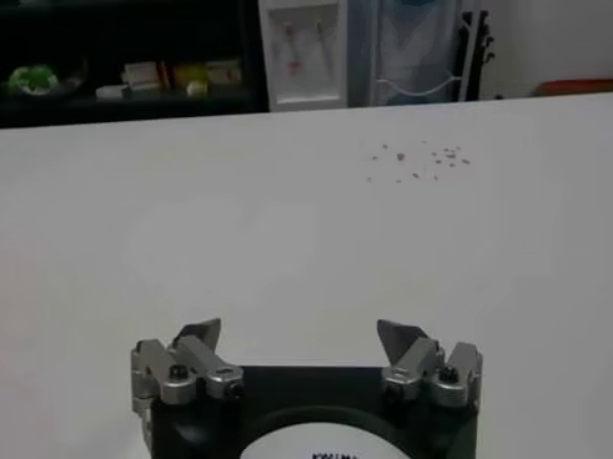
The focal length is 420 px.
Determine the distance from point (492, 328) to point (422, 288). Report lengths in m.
approx. 0.054 meters
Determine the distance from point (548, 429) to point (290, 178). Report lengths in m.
approx. 0.316 meters
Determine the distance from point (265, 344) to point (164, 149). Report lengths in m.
approx. 0.355 meters
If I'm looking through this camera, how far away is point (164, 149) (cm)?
approx. 53.7 centimeters
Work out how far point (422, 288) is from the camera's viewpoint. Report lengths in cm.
approx. 31.6 centimeters
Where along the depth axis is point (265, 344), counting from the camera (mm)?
approx. 281 millimeters
